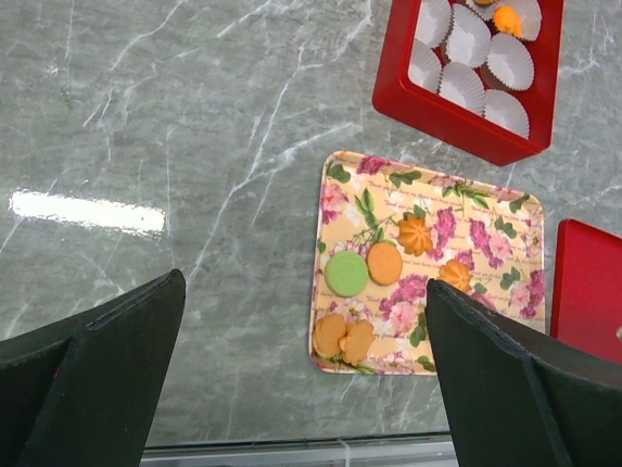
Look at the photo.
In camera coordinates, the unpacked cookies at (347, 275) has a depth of 41.1 cm.
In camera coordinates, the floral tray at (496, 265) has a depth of 48.9 cm.
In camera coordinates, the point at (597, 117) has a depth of 60.6 cm.
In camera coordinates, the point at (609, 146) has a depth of 60.7 cm.
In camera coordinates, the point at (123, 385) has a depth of 10.5 cm.
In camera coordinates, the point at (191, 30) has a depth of 39.8 cm.
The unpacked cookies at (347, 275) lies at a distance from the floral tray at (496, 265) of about 19.7 cm.
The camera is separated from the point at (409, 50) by 41.8 cm.
